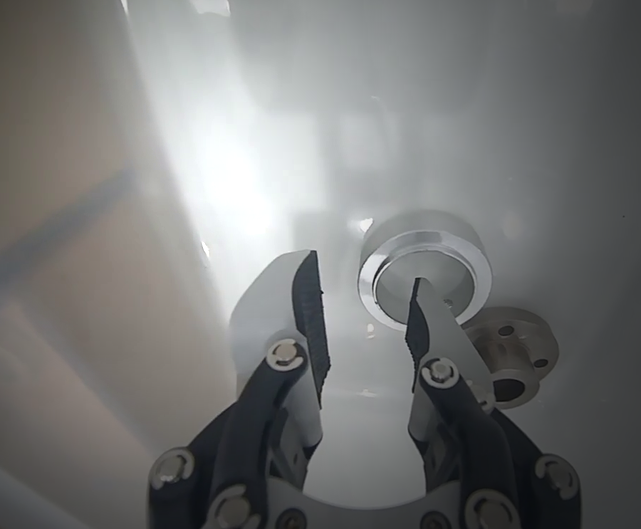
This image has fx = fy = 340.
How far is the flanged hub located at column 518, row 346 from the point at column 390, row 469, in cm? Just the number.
16.8

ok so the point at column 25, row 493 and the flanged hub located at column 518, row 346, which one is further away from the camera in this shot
flanged hub located at column 518, row 346

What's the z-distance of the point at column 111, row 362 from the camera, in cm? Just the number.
10.5

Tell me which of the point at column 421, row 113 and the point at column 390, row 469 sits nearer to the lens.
point at column 421, row 113

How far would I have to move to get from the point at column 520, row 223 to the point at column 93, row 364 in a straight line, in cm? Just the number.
14.2

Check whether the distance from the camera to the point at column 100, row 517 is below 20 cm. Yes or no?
Yes.

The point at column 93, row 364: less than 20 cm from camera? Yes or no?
Yes.

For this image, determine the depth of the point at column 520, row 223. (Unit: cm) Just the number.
11.4

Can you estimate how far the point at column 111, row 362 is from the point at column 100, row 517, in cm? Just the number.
4.6

